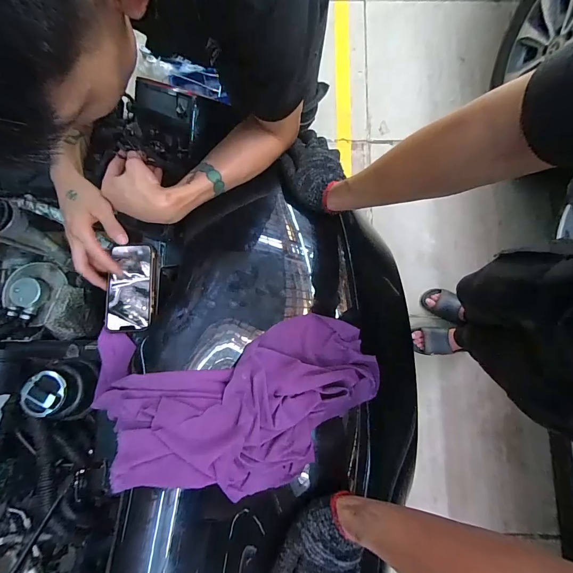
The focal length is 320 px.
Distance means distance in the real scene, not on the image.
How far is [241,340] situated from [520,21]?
69.20 inches

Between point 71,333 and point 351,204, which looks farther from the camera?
point 71,333

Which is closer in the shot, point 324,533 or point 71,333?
point 324,533

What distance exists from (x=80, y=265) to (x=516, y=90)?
601 millimetres

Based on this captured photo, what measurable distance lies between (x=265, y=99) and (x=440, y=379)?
1317 mm

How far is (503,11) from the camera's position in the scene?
5.260 ft

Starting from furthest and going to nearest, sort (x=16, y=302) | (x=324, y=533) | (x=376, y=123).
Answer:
(x=376, y=123)
(x=16, y=302)
(x=324, y=533)

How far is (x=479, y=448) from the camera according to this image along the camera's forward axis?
3.923ft

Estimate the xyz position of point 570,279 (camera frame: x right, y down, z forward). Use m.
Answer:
(0.445, -0.011, 0.498)

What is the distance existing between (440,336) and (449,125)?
3.655 feet

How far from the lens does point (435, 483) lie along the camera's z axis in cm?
121.1

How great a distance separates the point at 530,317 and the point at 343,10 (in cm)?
181.4

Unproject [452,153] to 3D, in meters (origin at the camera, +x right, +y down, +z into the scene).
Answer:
(0.171, -0.137, 0.326)

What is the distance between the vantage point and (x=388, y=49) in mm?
1639

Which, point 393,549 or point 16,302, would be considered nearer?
point 393,549

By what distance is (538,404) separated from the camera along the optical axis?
0.575 meters

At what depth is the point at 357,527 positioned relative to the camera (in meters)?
0.388

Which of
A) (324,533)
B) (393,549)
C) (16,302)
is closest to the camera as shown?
(393,549)

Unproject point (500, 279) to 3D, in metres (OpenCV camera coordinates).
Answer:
(0.444, -0.015, 0.658)

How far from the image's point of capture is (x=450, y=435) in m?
1.223

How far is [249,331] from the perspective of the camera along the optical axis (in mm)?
471

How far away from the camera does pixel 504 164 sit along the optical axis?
1.032 feet

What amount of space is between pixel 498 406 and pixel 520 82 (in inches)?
52.84
